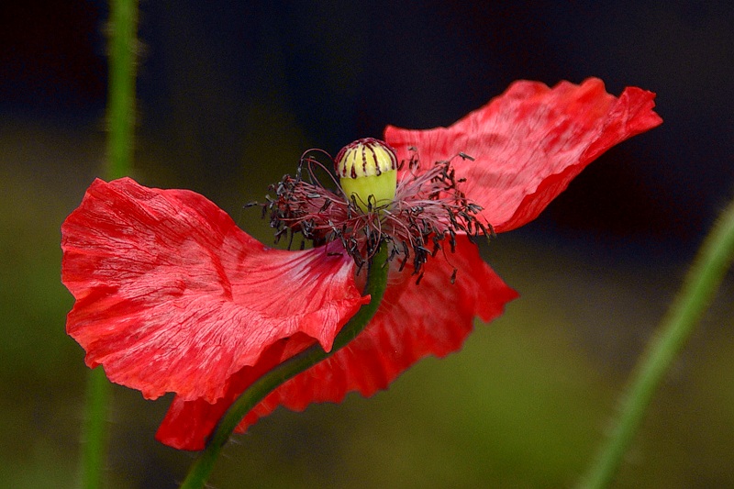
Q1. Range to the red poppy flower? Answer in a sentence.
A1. In camera coordinates, the red poppy flower has a depth of 8.0 inches.

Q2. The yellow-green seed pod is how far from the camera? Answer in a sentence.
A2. The range from the camera to the yellow-green seed pod is 8.1 inches.

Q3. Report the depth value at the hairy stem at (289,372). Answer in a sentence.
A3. Seen from the camera, the hairy stem at (289,372) lies at a depth of 7.2 inches.

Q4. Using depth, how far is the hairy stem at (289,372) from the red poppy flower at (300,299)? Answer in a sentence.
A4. A straight line from the hairy stem at (289,372) to the red poppy flower at (300,299) would be 0.9 inches long.

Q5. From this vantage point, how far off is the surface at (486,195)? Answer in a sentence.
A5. Relative to the camera, the surface at (486,195) sits at a depth of 8.7 inches.

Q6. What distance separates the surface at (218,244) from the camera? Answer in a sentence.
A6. The surface at (218,244) has a depth from the camera of 8.0 inches.

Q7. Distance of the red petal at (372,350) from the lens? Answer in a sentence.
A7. In camera coordinates, the red petal at (372,350) has a depth of 8.8 inches.

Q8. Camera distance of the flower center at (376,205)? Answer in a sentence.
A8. The flower center at (376,205) sits 8.2 inches from the camera.

